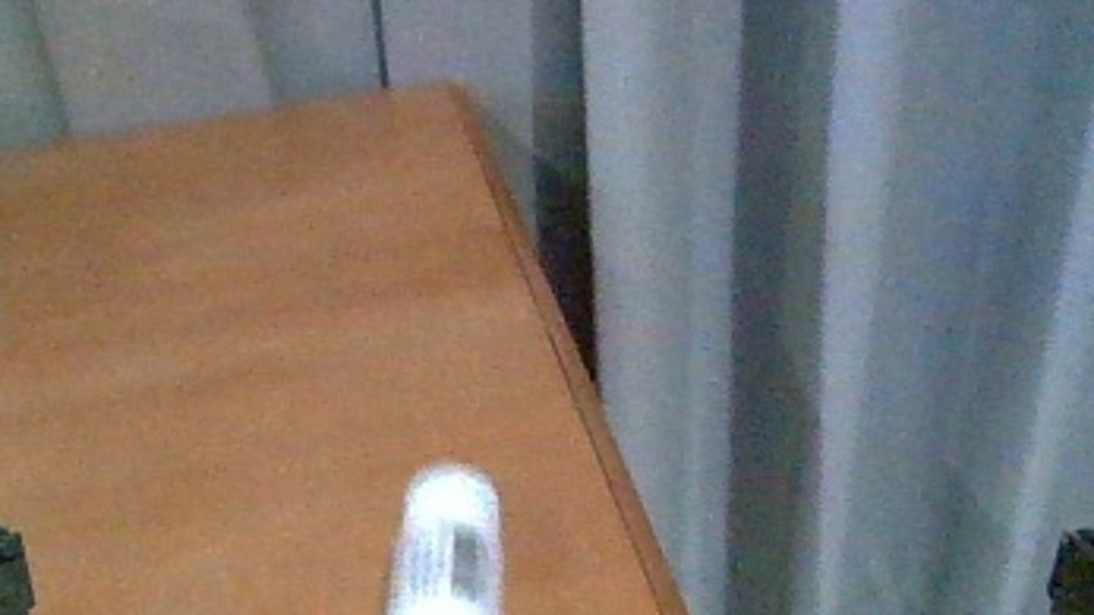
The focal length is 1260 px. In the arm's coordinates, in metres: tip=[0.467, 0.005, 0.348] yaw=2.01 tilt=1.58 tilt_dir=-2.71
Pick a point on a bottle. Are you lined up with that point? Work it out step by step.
Bottle: pixel (442, 578)
Spot straight below the gripper: below the picture
Gap right in the picture ≈ -0.027 m
Gap up in the picture ≈ 0.169 m
Picture right, in the arm's axes = (cos(yaw), sin(yaw)) = (cos(2.01), sin(2.01)) = (-0.425, 0.905)
Picture up, in the arm's axes = (-sin(yaw), cos(yaw)) = (-0.905, -0.425)
Move = gap right · picture right + gap up · picture up = -0.027 · (-0.425, 0.905) + 0.169 · (-0.905, -0.425) = (-0.141, -0.096) m
New position = tip + move = (0.467, 0.005) + (-0.141, -0.096) = (0.326, -0.091) m
Length of the move = √((-0.141)² + (-0.096)²) = 0.171 m
Lined up (within 0.02 m)? 0.171 ≥ 0.02, so no
